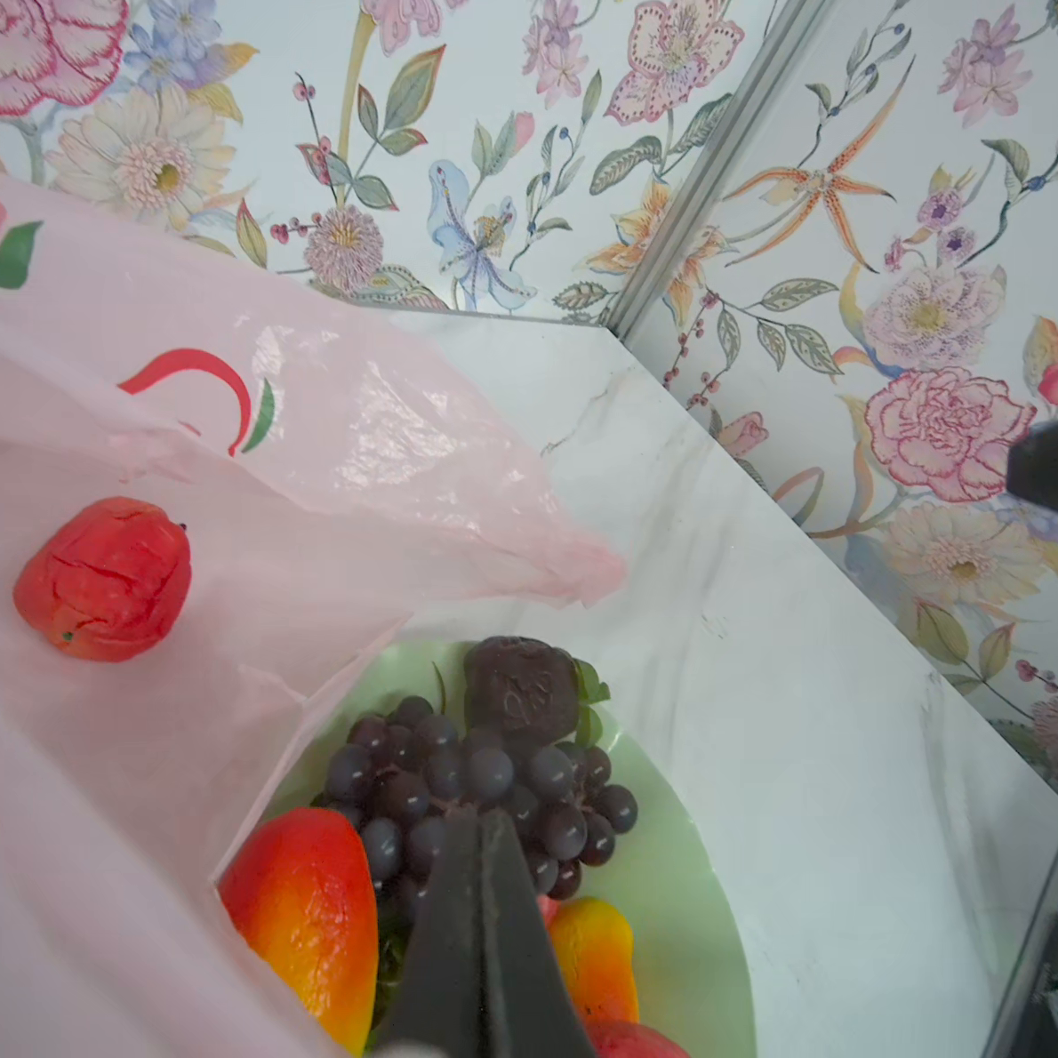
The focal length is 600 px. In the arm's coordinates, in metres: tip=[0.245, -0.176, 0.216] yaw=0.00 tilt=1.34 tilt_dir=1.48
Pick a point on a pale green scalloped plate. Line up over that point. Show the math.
Pale green scalloped plate: at (657, 877)
Where the gripper would land: (318, 1022)
Offset right in the image ≈ 0.165 m
Offset up in the image ≈ 0.072 m
Image right, in the arm's axes = (cos(yaw), sin(yaw)) = (cos(0.00), sin(0.00)) = (1.000, 0.000)
Image up, in the arm's axes = (-sin(yaw), cos(yaw)) = (0.000, 1.000)
Move = offset right × image right + offset up × image up = 0.165 × (1.000, 0.000) + 0.072 × (0.000, 1.000) = (0.165, 0.072) m
New position = tip + move = (0.245, -0.176) + (0.165, 0.072) = (0.410, -0.104) m
Length of the move = √(0.165² + 0.072²) = 0.180 m
Lined up before the move (within 0.02 m)? 0.180 ≥ 0.02, so no
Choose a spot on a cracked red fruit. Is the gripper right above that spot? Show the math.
Cracked red fruit: at (100, 589)
Where the gripper would land: (318, 1022)
Offset right in the image ≈ -0.116 m
Offset up in the image ≈ 0.140 m
Image right, in the arm's axes = (cos(yaw), sin(yaw)) = (cos(0.00), sin(0.00)) = (1.000, 0.000)
Image up, in the arm's axes = (-sin(yaw), cos(yaw)) = (0.000, 1.000)
Move = offset right × image right + offset up × image up = -0.116 × (1.000, 0.000) + 0.140 × (0.000, 1.000) = (-0.116, 0.140) m
New position = tip + move = (0.245, -0.176) + (-0.116, 0.140) = (0.129, -0.036) m
Length of the move = √((-0.116)² + 0.140²) = 0.182 m
Lined up (within 0.02 m)? 0.182 ≥ 0.02, so no
